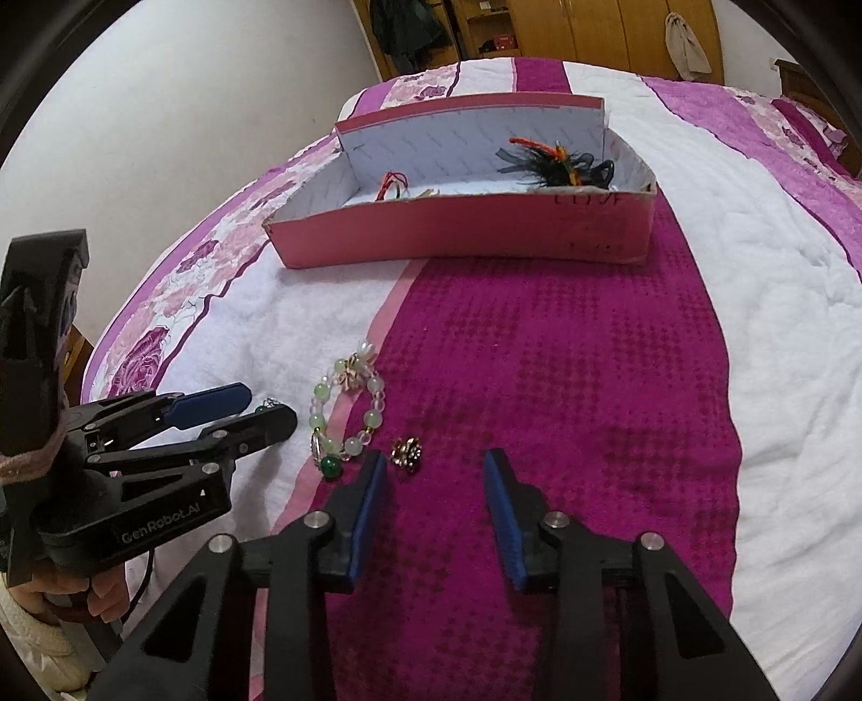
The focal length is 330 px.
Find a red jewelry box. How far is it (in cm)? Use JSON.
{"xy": [444, 144], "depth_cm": 27.3}
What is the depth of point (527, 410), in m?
0.13
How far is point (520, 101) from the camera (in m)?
0.21
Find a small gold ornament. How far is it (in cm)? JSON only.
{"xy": [405, 456], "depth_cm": 12.6}
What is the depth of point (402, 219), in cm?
18.3
